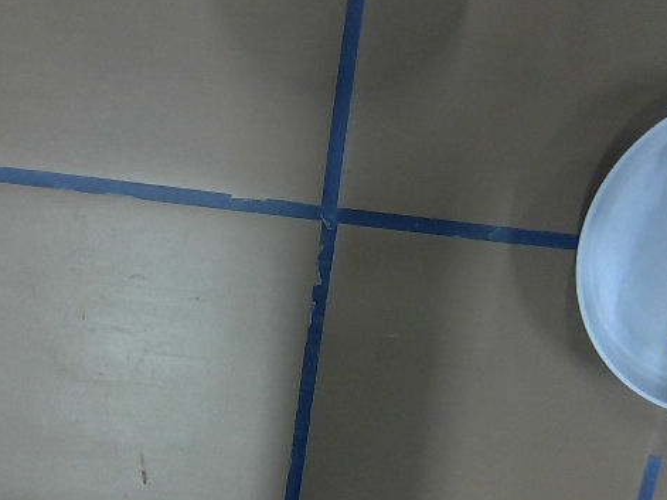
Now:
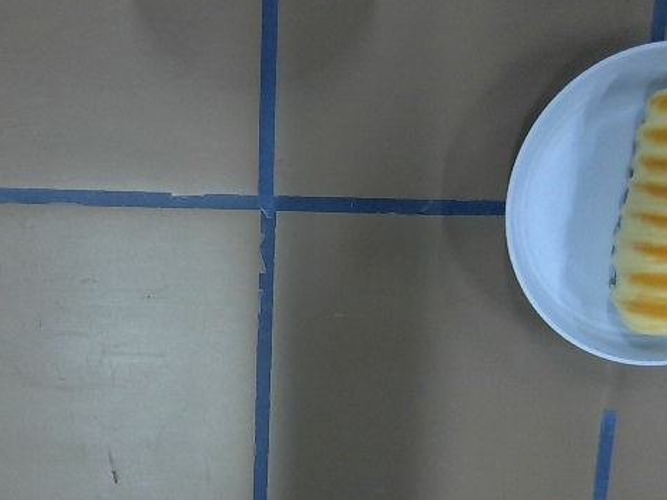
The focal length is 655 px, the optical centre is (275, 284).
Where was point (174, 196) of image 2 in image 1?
[234, 198]
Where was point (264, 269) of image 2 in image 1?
[319, 281]
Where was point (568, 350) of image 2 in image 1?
[620, 392]
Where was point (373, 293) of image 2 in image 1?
[428, 316]
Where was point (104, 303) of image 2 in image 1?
[150, 301]
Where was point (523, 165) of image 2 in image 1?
[600, 200]
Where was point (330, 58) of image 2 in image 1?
[411, 71]
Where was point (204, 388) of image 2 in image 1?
[244, 397]
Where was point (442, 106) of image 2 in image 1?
[521, 132]
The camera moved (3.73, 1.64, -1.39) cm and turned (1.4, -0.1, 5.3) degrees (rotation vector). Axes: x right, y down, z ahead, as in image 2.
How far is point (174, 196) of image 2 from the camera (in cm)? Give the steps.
Same point in image 1: (234, 198)
Lens distortion: small
Corrected for the turn = (234, 198) rotated by (-1.4, 0.1, -5.3) degrees = (228, 218)
Parallax in x = 228 - 174 = 54 px
Pixels from centre = 228 - 275 = -47 px
Depth = (focal length * move right - pixels from centre * move ahead) / parallax = (655 * 3.73 - (-47) * (-1.39)) / 54 = (2443.15 - 65.33) / 54 = 2377.82 / 54 = 44.0 cm
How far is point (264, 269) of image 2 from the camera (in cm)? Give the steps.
Same point in image 1: (319, 281)
Lens distortion: small
Corrected for the turn = (319, 281) rotated by (-1.4, 0.1, -5.3) degrees = (320, 293)
Parallax in x = 320 - 264 = 56 px
Pixels from centre = 320 - 275 = 45 px
Depth = (focal length * move right - pixels from centre * move ahead) / parallax = (655 * 3.73 - 45 * (-1.39)) / 56 = (2443.15 - (-62.55)) / 56 = 2505.7 / 56 = 44.7 cm
